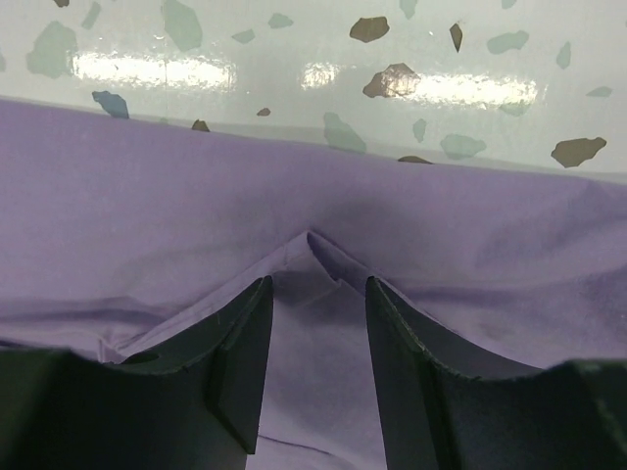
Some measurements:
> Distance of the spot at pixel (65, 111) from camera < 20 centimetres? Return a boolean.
True
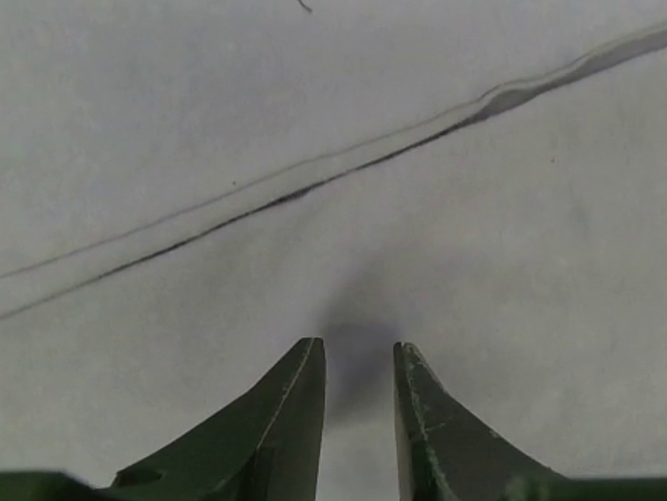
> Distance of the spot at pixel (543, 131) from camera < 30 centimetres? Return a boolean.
True
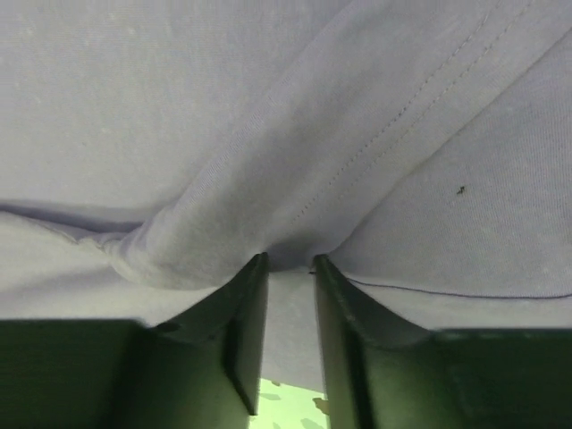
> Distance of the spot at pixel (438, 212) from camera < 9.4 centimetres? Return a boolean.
False
